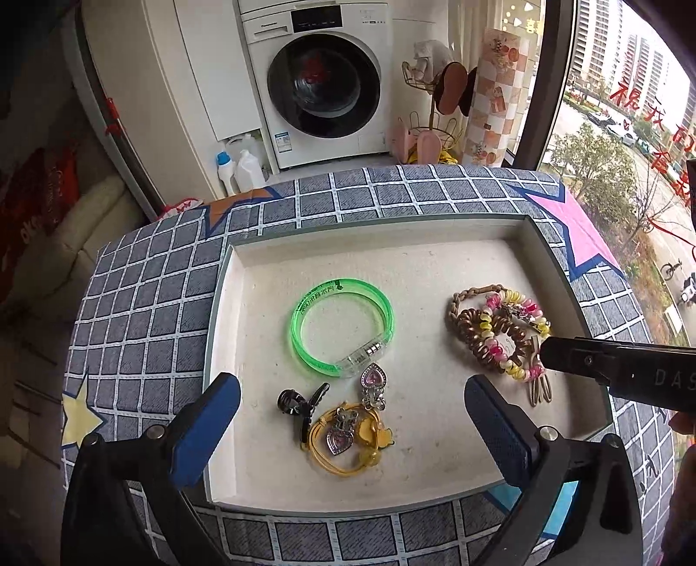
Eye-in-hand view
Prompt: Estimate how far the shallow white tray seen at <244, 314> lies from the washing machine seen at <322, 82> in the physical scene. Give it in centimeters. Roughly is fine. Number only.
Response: 106

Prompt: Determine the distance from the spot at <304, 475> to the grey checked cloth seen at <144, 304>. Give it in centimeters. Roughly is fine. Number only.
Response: 25

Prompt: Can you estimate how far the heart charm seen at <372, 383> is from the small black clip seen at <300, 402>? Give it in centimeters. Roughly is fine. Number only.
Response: 5

